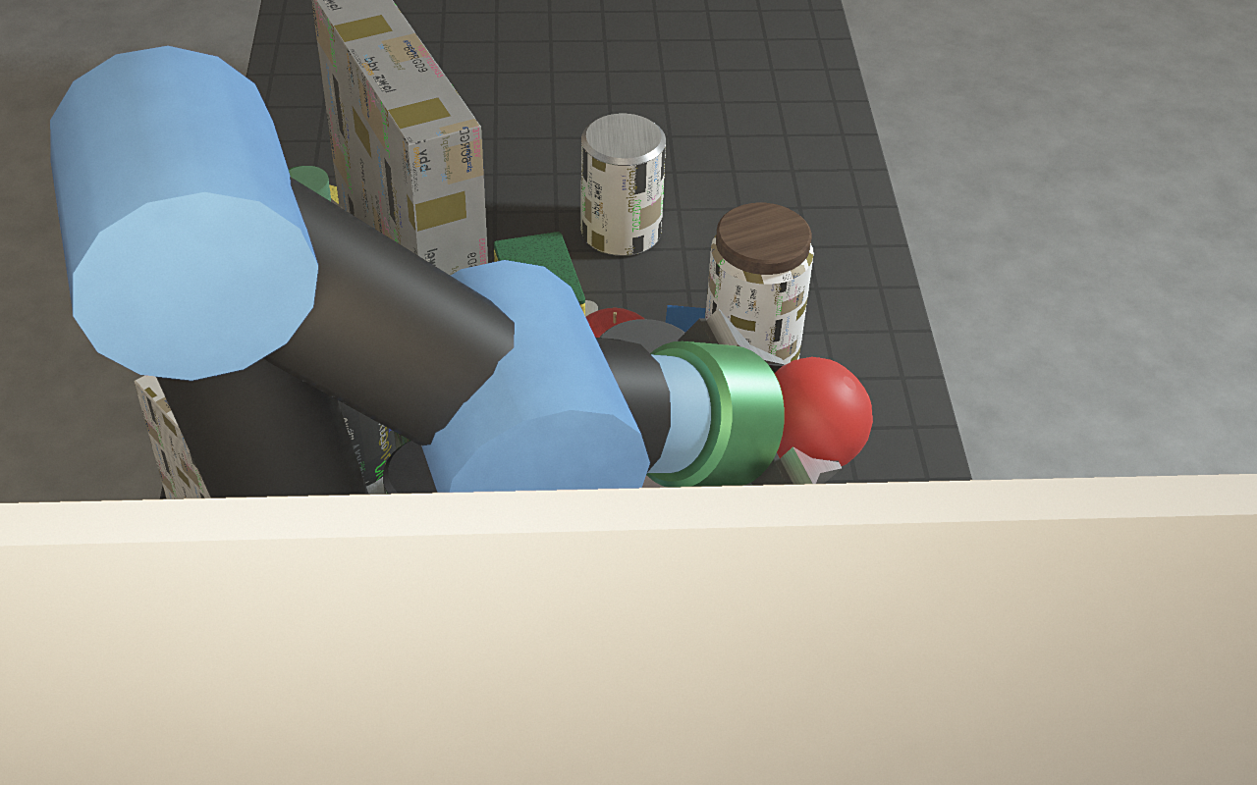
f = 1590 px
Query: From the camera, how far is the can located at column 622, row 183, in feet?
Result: about 4.5 feet
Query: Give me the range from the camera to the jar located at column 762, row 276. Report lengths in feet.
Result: about 4.1 feet
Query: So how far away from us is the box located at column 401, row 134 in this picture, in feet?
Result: about 3.7 feet
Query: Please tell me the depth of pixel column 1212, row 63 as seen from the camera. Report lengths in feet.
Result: about 9.4 feet
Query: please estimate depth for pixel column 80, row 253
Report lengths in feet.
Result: about 2.1 feet
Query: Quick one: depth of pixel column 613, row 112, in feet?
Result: about 5.3 feet
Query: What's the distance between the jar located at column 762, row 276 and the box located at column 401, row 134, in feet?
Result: about 1.0 feet
